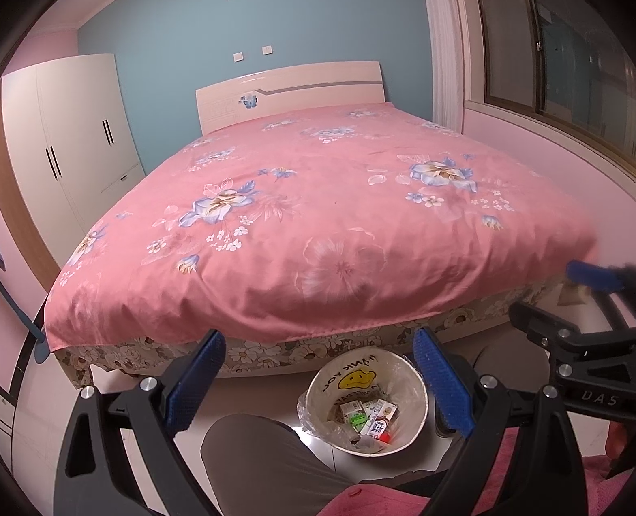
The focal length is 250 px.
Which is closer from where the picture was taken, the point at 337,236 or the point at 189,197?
the point at 337,236

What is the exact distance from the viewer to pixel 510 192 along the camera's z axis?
49.3cm

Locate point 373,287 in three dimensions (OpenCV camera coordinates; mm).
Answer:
(93, 49, 405)

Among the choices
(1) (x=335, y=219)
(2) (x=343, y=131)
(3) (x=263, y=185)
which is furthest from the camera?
(2) (x=343, y=131)

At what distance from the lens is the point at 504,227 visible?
15.85 inches

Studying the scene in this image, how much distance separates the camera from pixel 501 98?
4.253 ft

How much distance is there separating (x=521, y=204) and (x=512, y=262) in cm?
17.6

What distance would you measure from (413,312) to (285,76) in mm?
2278

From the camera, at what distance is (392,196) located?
1.643ft

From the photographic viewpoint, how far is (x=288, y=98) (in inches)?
76.08

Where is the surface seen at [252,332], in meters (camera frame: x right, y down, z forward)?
(-0.114, 0.128, 0.406)

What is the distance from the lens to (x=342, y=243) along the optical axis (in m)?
0.41

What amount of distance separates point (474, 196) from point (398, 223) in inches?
10.19

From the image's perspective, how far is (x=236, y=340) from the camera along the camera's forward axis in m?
0.45

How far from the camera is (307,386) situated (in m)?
0.71

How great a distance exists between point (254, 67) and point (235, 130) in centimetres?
74.1

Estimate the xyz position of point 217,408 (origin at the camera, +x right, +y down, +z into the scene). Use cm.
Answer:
(-33.4, 49.2, 65.7)

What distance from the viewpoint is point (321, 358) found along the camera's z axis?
53.1cm

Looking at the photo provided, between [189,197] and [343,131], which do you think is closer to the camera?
[189,197]

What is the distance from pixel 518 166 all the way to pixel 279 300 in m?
0.90

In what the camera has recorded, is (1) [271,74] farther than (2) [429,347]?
Yes

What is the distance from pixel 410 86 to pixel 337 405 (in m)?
2.62

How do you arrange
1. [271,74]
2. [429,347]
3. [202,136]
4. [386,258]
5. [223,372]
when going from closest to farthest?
[429,347]
[386,258]
[223,372]
[271,74]
[202,136]
